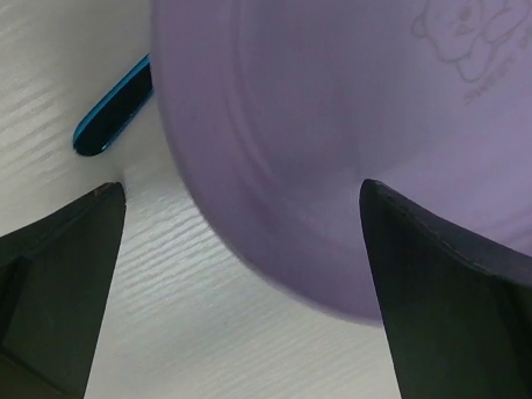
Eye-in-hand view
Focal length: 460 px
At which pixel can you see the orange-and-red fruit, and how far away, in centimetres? no orange-and-red fruit visible
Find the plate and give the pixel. (x=382, y=65)
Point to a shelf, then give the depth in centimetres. not in the image
